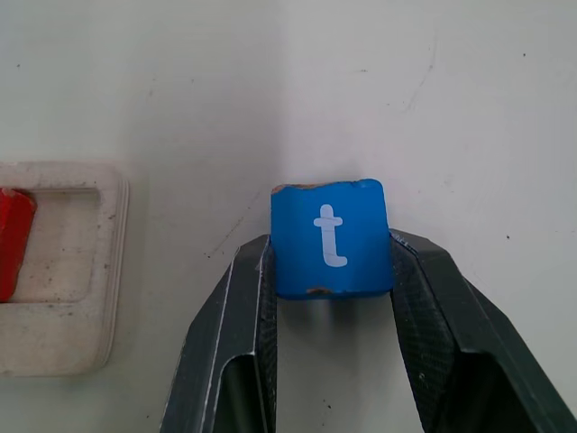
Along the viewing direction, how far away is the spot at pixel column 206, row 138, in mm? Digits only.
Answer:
120
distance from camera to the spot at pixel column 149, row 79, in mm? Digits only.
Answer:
126
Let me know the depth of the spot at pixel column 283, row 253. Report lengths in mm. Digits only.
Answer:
93
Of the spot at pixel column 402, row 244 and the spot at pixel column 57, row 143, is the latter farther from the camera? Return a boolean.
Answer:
True
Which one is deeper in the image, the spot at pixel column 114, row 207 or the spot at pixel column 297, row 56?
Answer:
spot at pixel column 297, row 56
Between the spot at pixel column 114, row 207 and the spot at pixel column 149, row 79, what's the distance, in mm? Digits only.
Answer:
52
